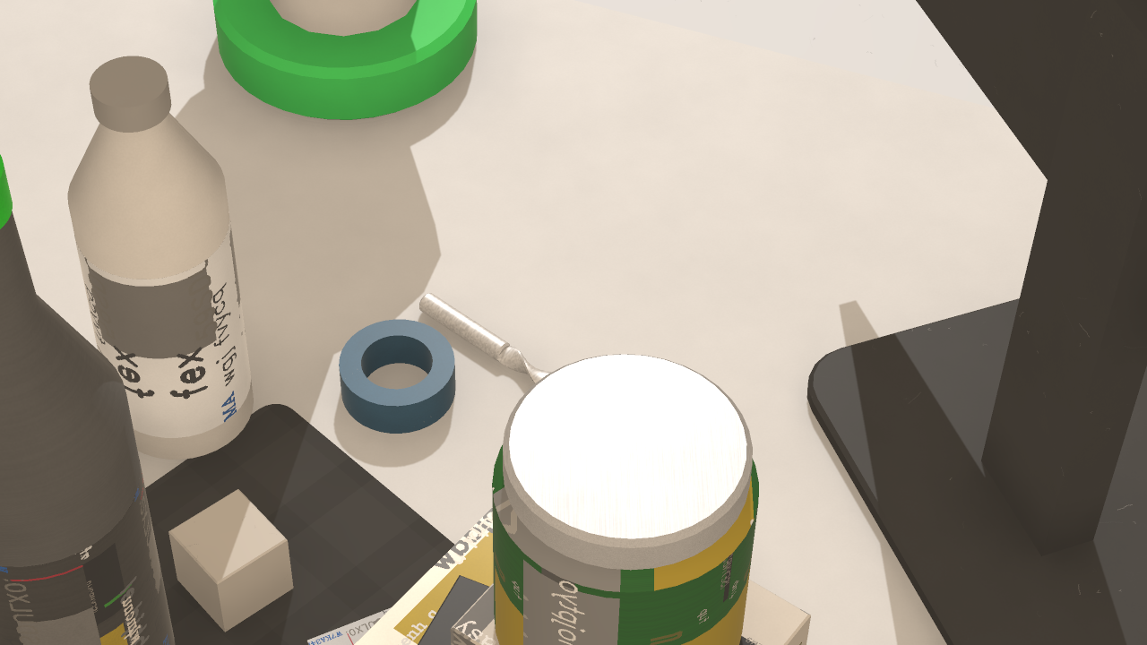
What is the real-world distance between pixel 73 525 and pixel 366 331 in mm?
278

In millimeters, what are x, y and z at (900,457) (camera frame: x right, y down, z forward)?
(143, 59, 1006)

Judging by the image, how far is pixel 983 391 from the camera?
3.386ft

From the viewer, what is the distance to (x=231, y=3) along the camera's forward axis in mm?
1166

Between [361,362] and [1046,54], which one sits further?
[361,362]

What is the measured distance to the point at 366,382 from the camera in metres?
1.017

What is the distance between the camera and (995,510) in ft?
3.238

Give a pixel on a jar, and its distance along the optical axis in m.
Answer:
(623, 509), 0.697 m

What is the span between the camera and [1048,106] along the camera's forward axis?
36.20 inches

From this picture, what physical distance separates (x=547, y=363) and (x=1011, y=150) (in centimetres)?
27.4

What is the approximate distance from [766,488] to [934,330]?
0.119 m

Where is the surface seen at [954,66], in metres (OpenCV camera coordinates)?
(0.356, -0.239, 2.144)

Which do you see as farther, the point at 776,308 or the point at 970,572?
the point at 776,308

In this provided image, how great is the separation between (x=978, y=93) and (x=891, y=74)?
8.3 cm

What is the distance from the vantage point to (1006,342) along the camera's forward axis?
3.453ft

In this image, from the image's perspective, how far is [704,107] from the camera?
117.1 centimetres

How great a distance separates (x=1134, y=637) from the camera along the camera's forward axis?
94.4 cm

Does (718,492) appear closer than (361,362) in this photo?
Yes
